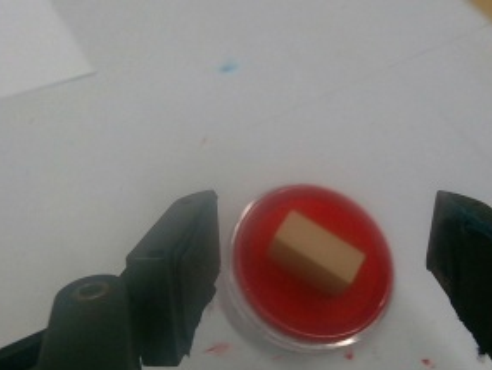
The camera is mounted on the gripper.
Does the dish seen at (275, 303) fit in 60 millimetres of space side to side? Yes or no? No
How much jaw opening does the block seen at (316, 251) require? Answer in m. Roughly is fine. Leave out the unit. 0.02
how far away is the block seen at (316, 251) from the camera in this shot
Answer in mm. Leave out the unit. 144
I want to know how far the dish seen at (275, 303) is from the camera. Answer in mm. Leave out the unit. 154
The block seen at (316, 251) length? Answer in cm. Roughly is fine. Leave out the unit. 4
